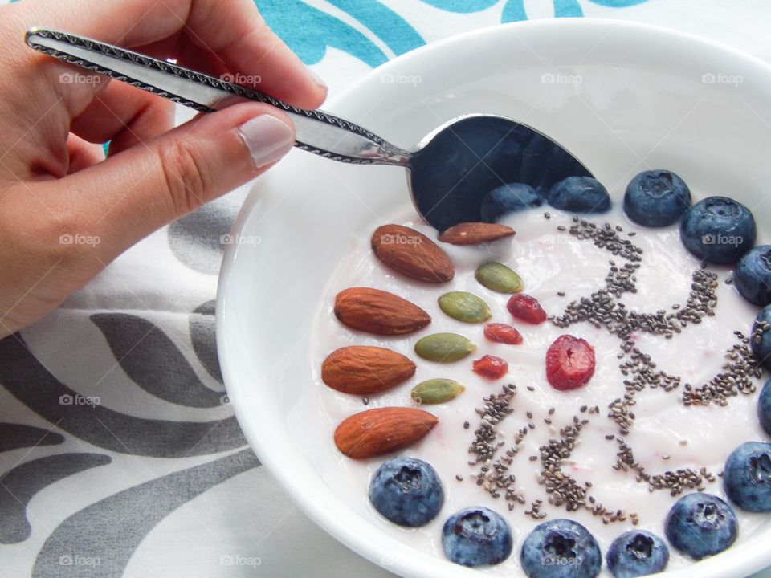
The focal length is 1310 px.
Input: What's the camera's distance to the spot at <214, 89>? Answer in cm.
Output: Roughly 27 cm
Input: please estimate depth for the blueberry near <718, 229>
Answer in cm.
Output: Roughly 30 cm
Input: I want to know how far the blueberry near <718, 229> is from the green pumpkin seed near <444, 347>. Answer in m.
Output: Roughly 0.07 m
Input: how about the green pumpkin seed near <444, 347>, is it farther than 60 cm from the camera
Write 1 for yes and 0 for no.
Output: 0
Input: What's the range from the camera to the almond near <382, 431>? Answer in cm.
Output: Roughly 28 cm
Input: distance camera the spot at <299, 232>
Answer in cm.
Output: Roughly 30 cm
